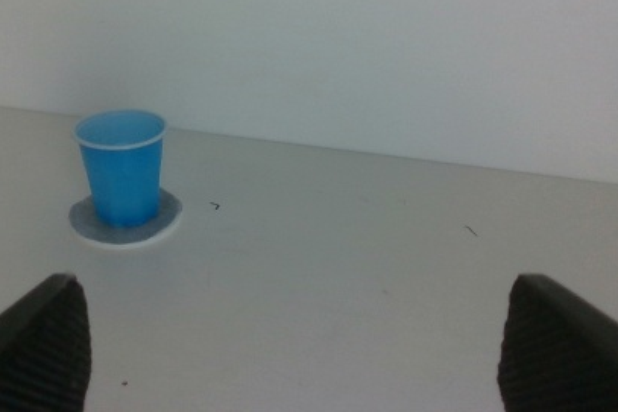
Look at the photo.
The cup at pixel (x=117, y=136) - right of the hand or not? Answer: no
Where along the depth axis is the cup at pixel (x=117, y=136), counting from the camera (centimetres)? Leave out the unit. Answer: 54.6
